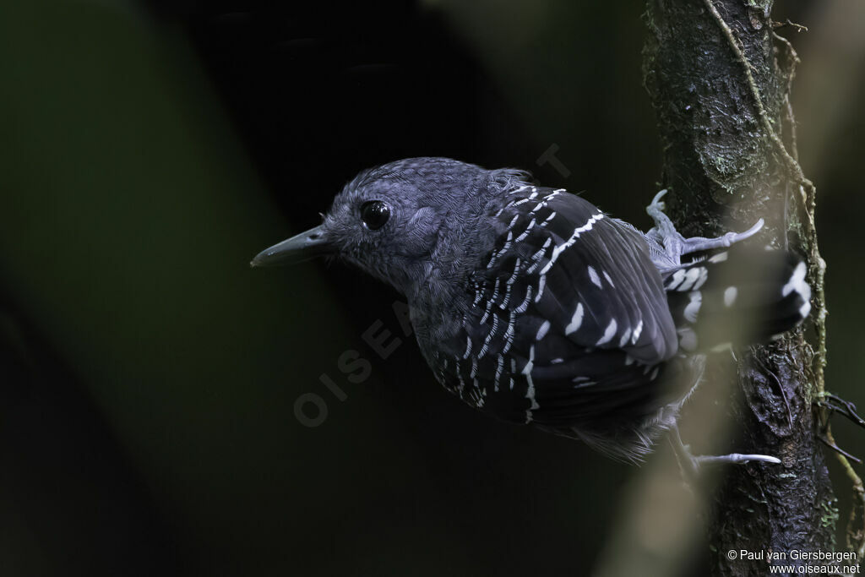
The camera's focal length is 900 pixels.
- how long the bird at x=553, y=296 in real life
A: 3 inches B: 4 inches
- B
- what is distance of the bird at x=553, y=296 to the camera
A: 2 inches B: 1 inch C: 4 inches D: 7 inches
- D
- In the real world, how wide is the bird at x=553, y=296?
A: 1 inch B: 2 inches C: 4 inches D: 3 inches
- B
